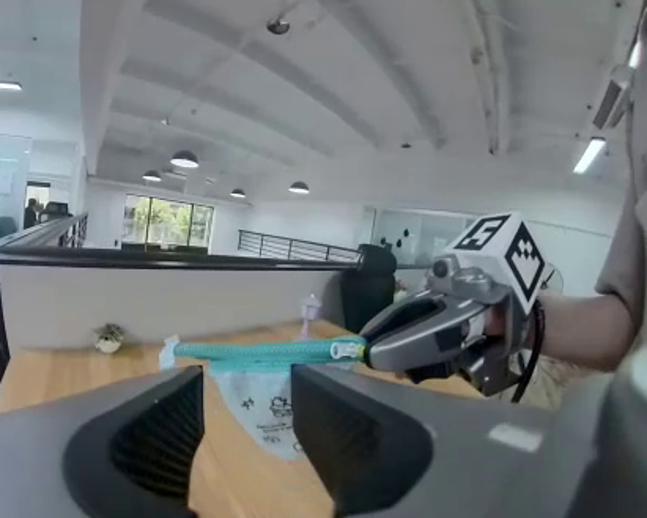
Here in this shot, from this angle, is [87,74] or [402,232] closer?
[87,74]

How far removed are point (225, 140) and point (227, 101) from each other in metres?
1.419

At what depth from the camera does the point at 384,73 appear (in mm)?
2850

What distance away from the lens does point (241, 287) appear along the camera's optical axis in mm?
825

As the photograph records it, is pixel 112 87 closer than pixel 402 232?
Yes

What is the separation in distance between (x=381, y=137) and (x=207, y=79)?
13.664 ft

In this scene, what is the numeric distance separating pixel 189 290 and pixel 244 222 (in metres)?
6.757

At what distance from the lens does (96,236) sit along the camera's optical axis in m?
4.357

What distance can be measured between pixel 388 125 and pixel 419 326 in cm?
572.1

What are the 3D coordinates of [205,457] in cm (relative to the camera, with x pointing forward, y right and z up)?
(30.6, -17.8, -35.3)

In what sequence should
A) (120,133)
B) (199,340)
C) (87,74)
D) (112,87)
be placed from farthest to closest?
(120,133) > (112,87) > (87,74) > (199,340)

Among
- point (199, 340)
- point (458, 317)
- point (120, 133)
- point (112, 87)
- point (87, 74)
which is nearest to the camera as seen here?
point (458, 317)

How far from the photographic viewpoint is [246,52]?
2571 millimetres

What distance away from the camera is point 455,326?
186 millimetres

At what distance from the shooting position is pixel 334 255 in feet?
21.599

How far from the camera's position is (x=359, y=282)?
1339mm

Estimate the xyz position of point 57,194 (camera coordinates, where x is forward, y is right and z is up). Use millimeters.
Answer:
(2645, -5078, 1313)

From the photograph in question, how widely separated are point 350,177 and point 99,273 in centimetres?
645.1

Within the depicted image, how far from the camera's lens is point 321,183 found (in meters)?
6.580

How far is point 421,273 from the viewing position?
2.870 meters

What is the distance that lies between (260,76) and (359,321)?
13.419 ft

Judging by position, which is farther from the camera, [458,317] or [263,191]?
[263,191]

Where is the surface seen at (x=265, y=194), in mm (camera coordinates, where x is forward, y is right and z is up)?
(6917, -1714, 1990)
